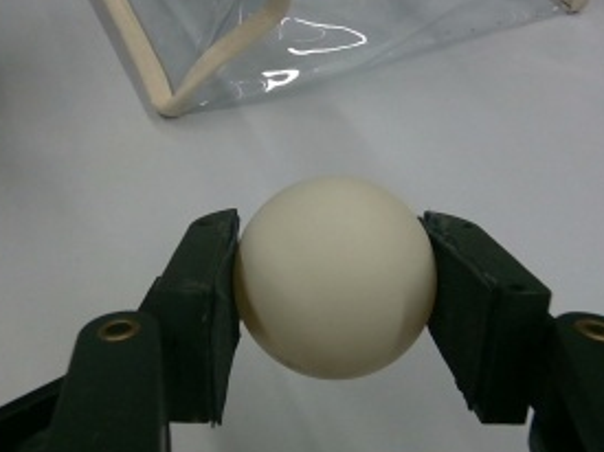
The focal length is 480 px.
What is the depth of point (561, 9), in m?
0.27
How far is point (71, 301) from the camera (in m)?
0.16
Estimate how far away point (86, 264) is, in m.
0.17
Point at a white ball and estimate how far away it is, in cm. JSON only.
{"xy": [334, 275], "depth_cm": 6.9}
